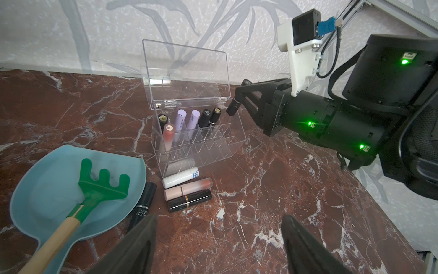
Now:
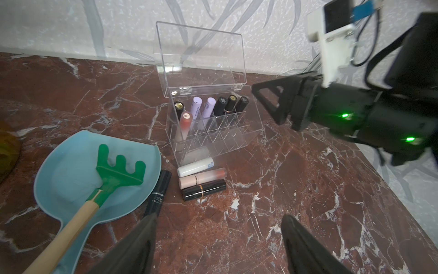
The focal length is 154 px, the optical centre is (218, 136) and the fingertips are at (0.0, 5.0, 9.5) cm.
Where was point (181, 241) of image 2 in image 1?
[165, 254]
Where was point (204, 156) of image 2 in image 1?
[188, 166]
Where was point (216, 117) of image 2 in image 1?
[201, 128]
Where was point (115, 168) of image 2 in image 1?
[98, 182]
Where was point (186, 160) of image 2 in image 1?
[170, 171]
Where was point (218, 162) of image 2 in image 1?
[204, 172]
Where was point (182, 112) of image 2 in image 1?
[166, 124]
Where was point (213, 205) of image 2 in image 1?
[199, 215]
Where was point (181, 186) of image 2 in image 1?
[166, 198]
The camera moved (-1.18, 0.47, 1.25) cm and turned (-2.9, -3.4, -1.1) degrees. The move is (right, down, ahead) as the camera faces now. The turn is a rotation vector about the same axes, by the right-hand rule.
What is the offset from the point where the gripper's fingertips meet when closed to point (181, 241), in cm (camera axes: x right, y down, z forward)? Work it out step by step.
In image 1: (165, 254)
Lens distortion: small
Corrected for the turn = (165, 254) rotated by (2.9, 3.4, 1.1) degrees = (175, 239)
Parallax in x = 175 - 181 = -6 px, too small to triangulate
Depth by eye ≈ 23.2 cm
Right of the camera ≈ -5.6 cm
Down from the camera ≈ 15.0 cm
Offset = (right, down, depth) - fingertips = (-5.6, 15.0, 23.2) - (0.0, 5.0, 9.5) = (-5.6, 10.0, 13.7) cm
If I closed now, would that point be between the fingertips? no
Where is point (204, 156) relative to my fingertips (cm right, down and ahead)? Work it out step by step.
In image 1: (188, 166)
Lens distortion: small
Corrected for the turn = (188, 166) rotated by (2.9, 3.4, 1.1) degrees = (197, 157)
Parallax in x = 197 - 204 = -7 px, too small to triangulate
Depth by eye ≈ 30.8 cm
Right of the camera ≈ -2.8 cm
Down from the camera ≈ 3.7 cm
Offset = (right, down, depth) - fingertips = (-2.8, 3.7, 30.8) - (0.0, 5.0, 9.5) = (-2.8, -1.3, 21.3) cm
If I closed now, would that point be between the fingertips? no
